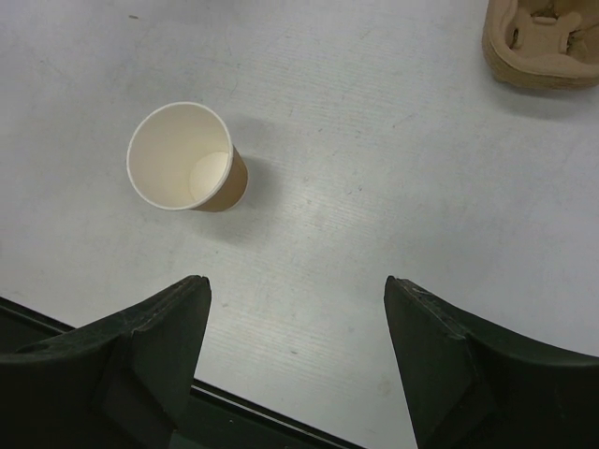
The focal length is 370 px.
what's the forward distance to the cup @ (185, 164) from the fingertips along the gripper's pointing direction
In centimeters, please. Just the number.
19.9
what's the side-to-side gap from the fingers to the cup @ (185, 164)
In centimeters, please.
left 10.8
